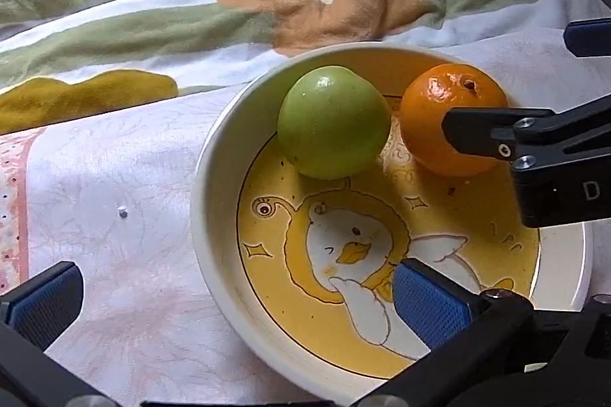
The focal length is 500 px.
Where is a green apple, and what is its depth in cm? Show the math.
Location: (335, 122)
Endpoints: (292, 164), (371, 84)
Apparent size = sqrt((371 - 292)^2 + (164 - 84)^2) = 112 px
Real size: about 5.4 cm
Distance = focal length * real size / apparent size = 500 * 5.4 / 112 = 24.1 cm
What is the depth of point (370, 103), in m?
0.23
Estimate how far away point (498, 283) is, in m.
0.22
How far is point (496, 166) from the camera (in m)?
0.26
